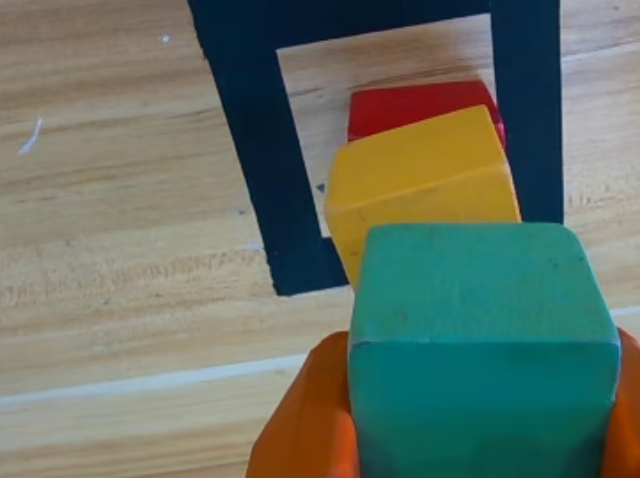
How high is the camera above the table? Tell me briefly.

It's 21.0 cm up.

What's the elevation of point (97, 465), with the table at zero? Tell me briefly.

It's 0.0 cm up.

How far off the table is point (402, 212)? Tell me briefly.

It's 7.9 cm up.

